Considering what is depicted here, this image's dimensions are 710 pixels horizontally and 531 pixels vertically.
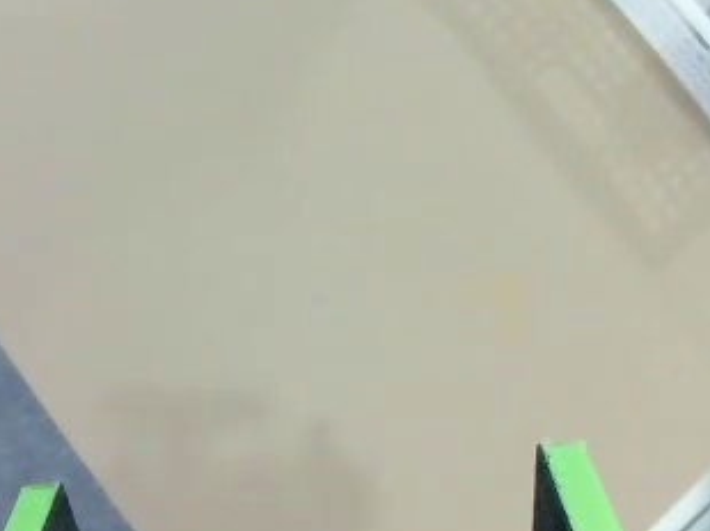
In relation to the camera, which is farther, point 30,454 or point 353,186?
point 30,454

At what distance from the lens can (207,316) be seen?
45.5cm

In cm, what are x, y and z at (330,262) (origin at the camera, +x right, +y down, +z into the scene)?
(-1.3, -0.2, 46.6)

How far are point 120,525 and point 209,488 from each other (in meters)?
0.982

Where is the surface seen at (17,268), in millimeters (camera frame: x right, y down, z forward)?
(-192, 2, 449)

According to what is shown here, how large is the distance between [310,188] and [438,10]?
0.455 feet

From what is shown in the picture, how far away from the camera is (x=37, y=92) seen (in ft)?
1.523

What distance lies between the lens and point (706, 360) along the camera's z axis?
47.8cm

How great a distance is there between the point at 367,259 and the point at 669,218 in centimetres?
19.0

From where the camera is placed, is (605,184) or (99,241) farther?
(605,184)

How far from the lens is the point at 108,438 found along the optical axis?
0.441 m

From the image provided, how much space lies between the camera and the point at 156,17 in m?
0.477

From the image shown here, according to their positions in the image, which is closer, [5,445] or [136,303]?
[136,303]

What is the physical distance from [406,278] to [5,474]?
3.608ft

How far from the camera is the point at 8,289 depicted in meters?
0.447

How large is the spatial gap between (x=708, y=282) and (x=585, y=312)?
87mm

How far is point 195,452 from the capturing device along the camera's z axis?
444 mm

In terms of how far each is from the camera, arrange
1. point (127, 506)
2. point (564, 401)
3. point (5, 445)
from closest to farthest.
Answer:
point (127, 506) < point (564, 401) < point (5, 445)

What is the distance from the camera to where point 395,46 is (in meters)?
0.487

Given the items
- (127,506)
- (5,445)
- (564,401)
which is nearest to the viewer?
(127,506)

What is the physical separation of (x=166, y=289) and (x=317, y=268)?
0.280ft

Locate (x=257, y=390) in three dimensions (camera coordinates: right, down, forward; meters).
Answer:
(-0.053, 0.069, 0.452)

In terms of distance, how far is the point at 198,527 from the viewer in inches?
17.28
